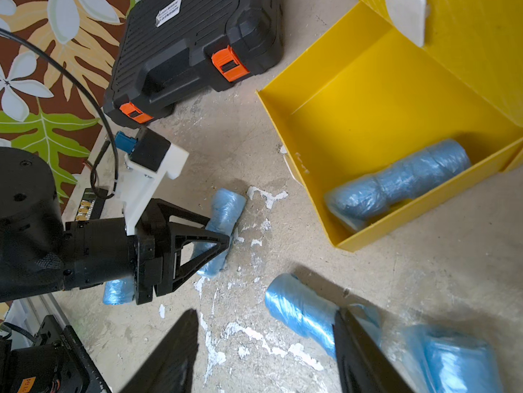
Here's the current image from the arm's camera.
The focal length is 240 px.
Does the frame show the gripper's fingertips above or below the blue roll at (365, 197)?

below

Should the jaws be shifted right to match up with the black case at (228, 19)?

no

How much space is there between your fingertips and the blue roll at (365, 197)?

~148 mm

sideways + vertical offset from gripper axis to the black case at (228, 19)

52 mm to the left, 125 mm up

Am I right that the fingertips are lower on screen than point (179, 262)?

yes

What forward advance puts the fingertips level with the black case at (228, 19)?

~325 mm

